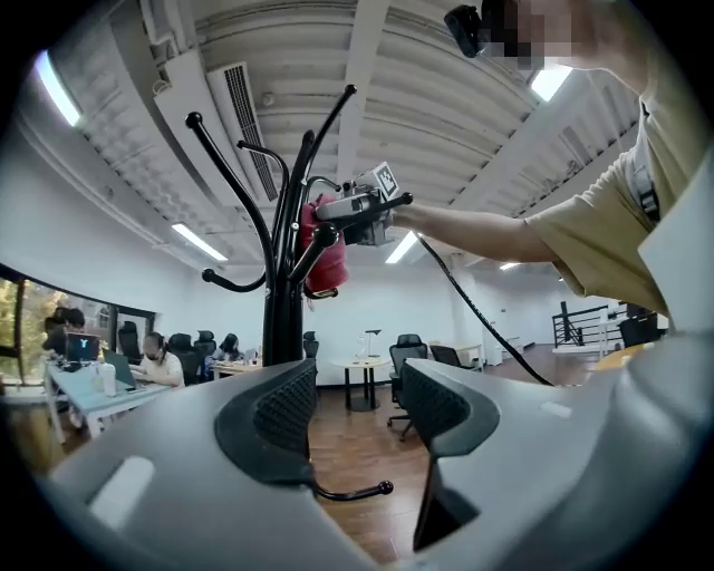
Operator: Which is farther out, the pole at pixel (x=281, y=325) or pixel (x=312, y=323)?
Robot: pixel (x=312, y=323)
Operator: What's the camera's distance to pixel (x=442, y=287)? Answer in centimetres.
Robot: 370.5 centimetres
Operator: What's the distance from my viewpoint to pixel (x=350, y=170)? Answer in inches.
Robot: 55.5 inches
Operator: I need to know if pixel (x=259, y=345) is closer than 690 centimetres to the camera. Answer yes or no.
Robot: yes
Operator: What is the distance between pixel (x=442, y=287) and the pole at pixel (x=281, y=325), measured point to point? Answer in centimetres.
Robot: 406.7 centimetres
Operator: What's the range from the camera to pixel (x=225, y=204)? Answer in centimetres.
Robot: 156.7 centimetres
